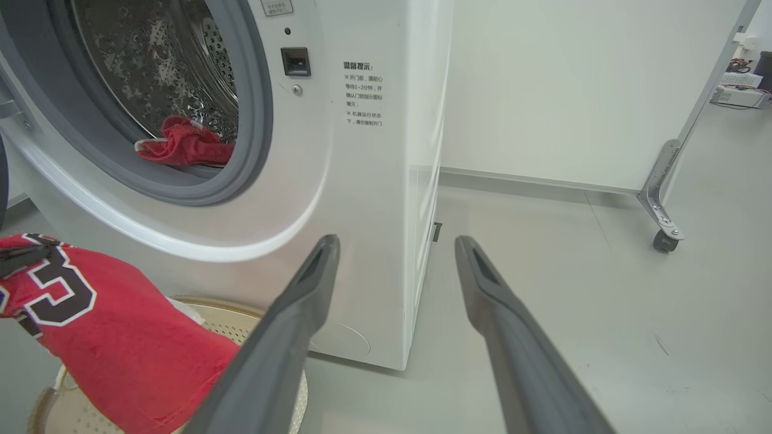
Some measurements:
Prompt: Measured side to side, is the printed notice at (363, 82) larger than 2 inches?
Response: no

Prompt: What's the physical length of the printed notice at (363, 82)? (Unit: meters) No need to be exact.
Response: Roughly 0.04 meters at its longest.

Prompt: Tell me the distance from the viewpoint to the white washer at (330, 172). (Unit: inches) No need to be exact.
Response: Around 10 inches.

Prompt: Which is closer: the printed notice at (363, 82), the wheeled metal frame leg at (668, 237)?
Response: The printed notice is nearer the lens.

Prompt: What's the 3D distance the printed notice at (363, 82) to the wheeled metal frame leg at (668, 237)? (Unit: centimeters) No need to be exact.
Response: roughly 85 centimeters

